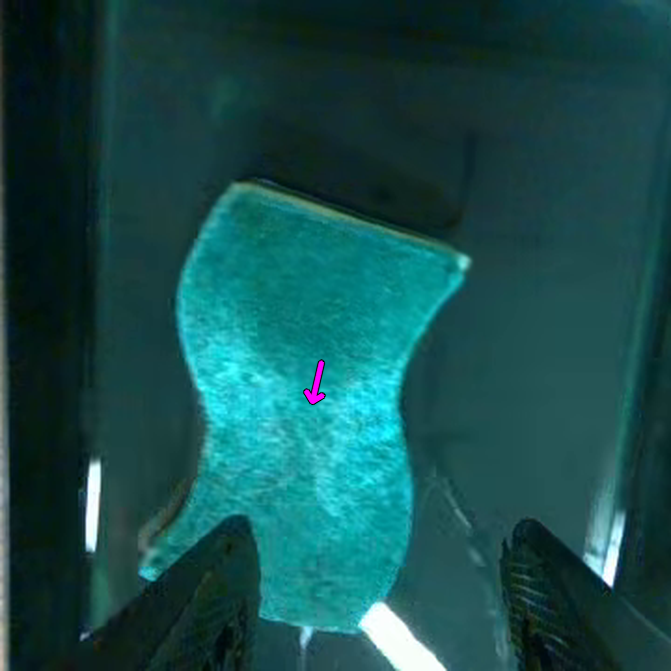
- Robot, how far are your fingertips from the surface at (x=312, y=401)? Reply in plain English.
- About 7.5 centimetres.
